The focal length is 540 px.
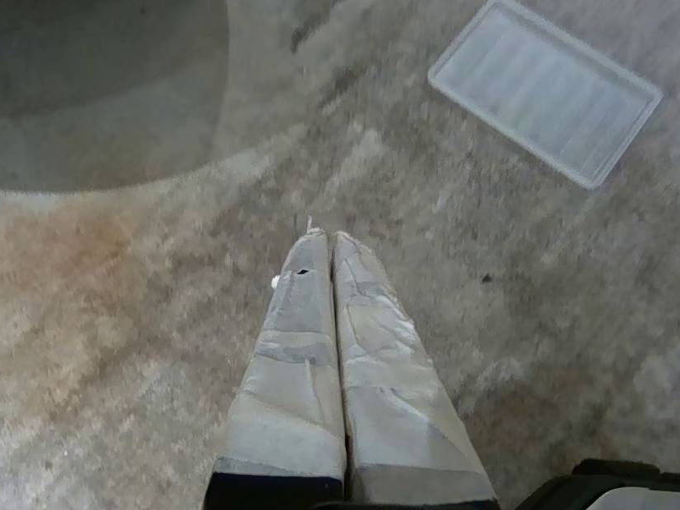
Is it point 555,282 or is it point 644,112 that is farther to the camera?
point 644,112

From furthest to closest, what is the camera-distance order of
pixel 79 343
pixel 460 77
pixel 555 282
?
1. pixel 460 77
2. pixel 555 282
3. pixel 79 343

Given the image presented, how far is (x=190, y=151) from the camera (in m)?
0.705

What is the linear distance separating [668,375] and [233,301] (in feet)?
1.754

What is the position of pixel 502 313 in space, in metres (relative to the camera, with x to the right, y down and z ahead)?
(0.197, 0.074, 0.680)

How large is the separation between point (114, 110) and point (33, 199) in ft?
0.543

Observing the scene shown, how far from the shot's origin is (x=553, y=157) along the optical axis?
74.9 centimetres

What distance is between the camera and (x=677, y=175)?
759 millimetres

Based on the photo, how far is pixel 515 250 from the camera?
706mm

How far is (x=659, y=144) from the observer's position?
771mm

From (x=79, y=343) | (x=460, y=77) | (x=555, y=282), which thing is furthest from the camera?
(x=460, y=77)

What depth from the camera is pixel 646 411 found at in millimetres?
663

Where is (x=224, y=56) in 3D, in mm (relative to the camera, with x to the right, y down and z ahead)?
(-168, -284, 754)

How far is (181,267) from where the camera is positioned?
65.7 centimetres

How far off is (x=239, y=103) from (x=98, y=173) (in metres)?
0.217

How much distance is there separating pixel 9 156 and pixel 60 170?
77 millimetres

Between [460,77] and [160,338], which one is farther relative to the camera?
[460,77]

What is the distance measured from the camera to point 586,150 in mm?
756

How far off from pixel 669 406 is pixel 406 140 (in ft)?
1.497

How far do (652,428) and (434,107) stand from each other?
481mm

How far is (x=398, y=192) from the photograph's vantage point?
2.345 ft

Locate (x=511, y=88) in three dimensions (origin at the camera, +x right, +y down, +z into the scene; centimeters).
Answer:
(23.3, -23.0, 77.5)
